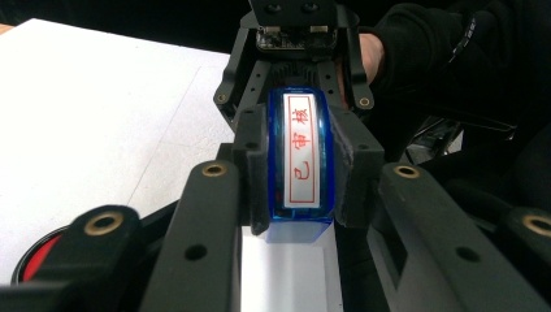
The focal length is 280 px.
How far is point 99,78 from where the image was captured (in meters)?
0.393

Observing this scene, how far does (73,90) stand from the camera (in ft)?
1.201

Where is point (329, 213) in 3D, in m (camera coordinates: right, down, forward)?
(0.018, 0.019, 0.095)

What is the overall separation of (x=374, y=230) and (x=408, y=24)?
0.947 feet

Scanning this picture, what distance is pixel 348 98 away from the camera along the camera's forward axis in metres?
0.169

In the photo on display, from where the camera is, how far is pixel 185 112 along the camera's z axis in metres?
0.371

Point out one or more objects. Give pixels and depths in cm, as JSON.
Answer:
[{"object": "blue stamp", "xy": [300, 167], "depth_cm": 8.8}]

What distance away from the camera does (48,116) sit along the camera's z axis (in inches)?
12.82

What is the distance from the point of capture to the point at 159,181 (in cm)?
28.7

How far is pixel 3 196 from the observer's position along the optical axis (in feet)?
0.814

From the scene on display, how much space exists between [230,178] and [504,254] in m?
0.067

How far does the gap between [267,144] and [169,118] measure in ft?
0.990

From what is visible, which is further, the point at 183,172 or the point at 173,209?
the point at 183,172

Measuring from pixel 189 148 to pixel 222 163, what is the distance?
258mm

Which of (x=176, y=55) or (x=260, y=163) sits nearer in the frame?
(x=260, y=163)

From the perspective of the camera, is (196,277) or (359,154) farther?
(359,154)

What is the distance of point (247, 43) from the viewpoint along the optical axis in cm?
17.9

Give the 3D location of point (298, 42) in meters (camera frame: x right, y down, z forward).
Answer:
(0.014, -0.071, 0.174)
